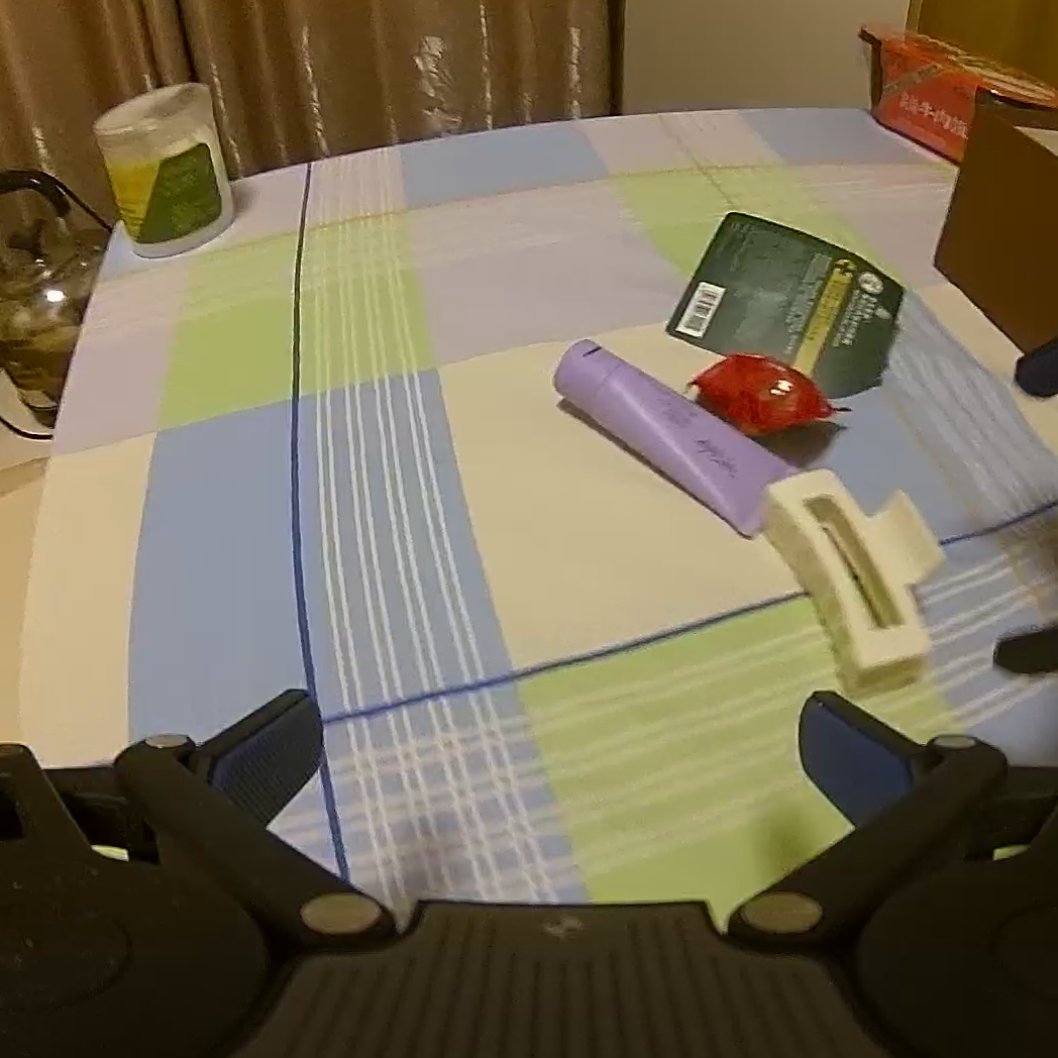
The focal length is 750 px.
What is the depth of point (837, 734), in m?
0.11
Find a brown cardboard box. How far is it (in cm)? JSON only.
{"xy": [1050, 203], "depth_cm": 32.6}
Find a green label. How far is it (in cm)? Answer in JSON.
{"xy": [769, 290], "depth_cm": 37.9}
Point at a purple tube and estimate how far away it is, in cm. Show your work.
Pixel: (703, 453)
Opposite edges: (649, 462), (689, 400)
Span in pixels = √((689 − 649)² + (462 − 400)²) = 74 px
Real span ≈ 3.3 cm
Depth = focal length × real span / span in pixels = 750 × 3.3 / 74 = 33.4 cm
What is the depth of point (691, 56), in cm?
108.3
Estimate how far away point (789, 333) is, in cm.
37.0
